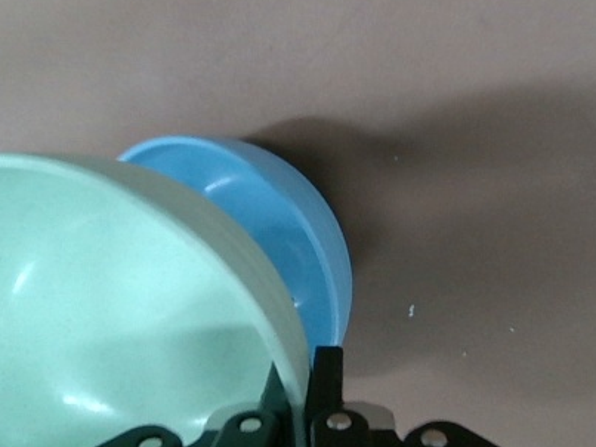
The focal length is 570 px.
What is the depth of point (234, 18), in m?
0.274
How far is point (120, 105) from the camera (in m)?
0.314
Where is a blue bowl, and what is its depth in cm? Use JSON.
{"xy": [190, 160], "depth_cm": 25.7}
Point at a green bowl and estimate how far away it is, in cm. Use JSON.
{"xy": [71, 301], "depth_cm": 18.5}
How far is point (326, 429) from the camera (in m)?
0.114
